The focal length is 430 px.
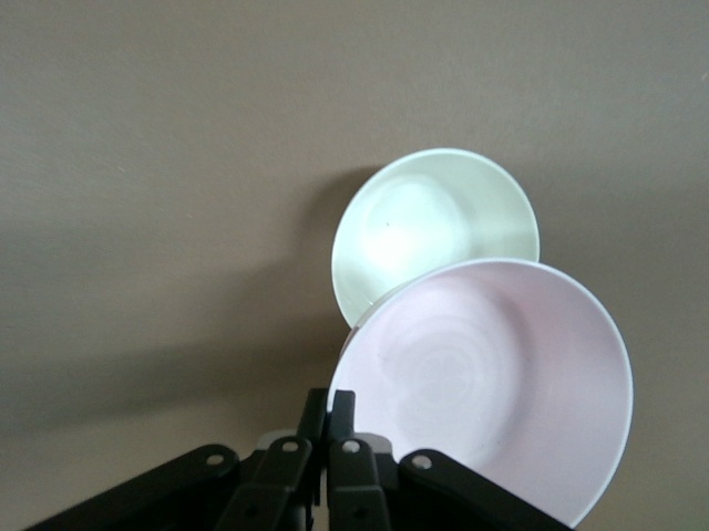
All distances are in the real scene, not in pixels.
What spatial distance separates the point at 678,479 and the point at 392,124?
1.233ft

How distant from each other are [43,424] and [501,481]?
24.7 cm

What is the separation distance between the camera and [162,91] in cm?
22.1

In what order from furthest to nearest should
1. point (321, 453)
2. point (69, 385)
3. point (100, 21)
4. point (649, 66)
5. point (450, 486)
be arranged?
point (649, 66) > point (69, 385) > point (100, 21) > point (321, 453) > point (450, 486)

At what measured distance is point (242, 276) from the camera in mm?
249

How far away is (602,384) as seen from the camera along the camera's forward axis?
164 mm

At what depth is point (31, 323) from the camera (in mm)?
230

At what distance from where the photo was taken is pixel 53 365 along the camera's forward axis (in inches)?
9.32

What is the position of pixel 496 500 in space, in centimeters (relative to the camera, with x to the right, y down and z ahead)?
(3.1, 5.2, 9.5)

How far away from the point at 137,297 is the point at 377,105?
173 millimetres

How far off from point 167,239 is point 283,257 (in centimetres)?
6.4

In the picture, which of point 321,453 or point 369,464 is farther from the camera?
point 321,453

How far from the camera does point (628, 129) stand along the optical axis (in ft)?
0.93

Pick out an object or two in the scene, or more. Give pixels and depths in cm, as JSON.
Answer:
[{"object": "white bowl", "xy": [427, 227], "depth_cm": 25.6}, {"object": "pink bowl", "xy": [493, 382], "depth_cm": 19.2}]

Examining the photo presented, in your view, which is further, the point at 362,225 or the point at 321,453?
the point at 362,225

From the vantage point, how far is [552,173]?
27.7 cm

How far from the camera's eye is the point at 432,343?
0.621ft

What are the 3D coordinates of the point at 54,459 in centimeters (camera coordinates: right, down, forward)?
(-17.6, 11.0, 24.7)
